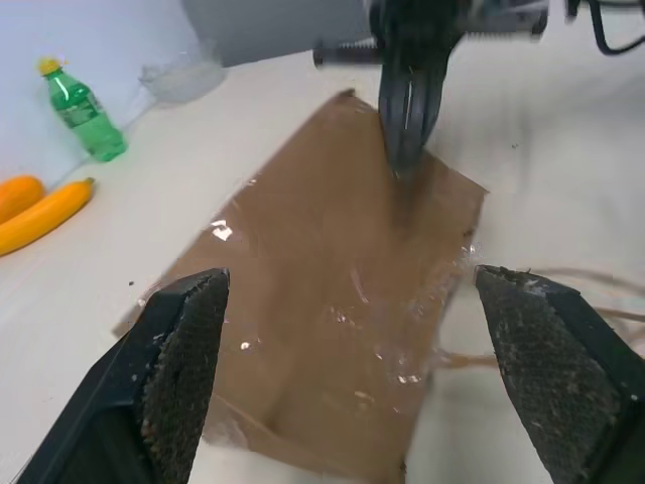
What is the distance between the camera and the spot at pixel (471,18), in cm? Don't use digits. nineteen centimetres
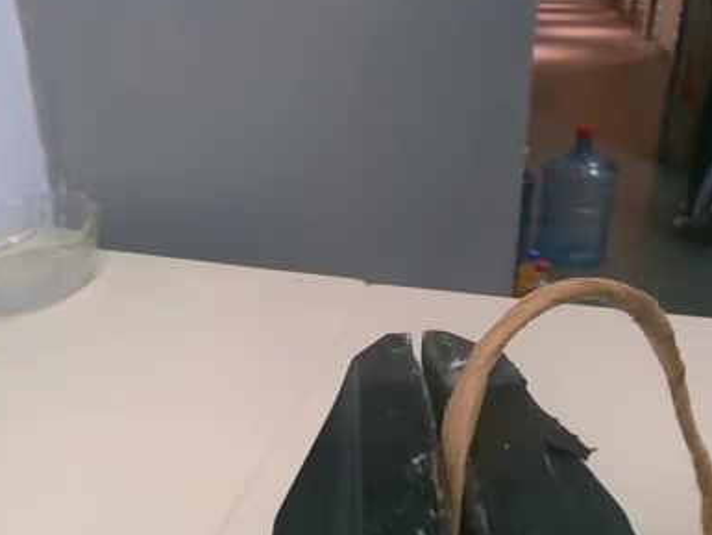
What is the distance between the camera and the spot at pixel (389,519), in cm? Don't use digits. six centimetres
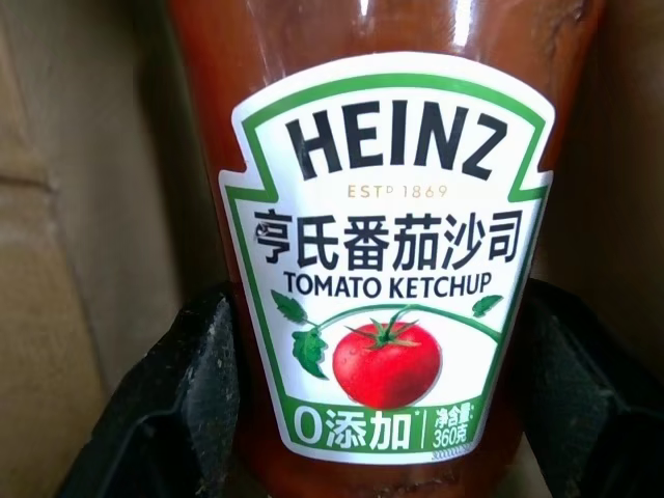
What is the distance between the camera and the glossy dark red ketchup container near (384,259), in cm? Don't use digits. six centimetres
